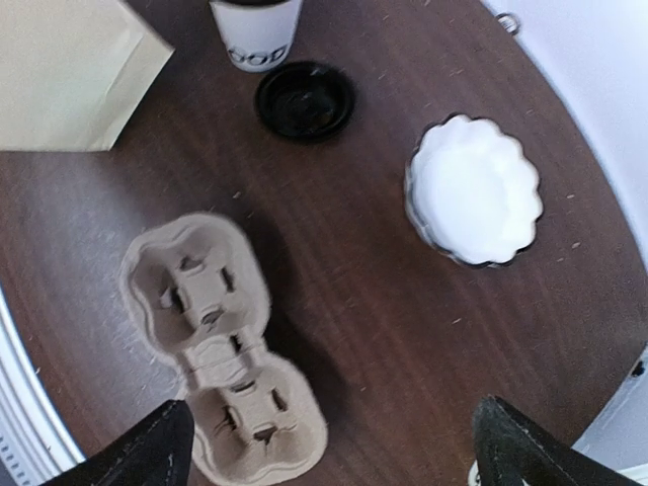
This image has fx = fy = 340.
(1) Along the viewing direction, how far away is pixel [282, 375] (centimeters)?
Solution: Pixel [282, 375] is at a depth of 23.9 cm.
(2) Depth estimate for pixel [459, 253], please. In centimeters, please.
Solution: The distance between the lens and pixel [459, 253] is 26.7 cm.
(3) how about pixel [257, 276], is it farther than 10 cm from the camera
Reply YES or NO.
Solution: YES
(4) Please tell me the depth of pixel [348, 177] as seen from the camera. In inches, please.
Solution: In this image, the depth of pixel [348, 177] is roughly 12.1 in.
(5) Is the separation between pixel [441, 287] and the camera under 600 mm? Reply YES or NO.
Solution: YES
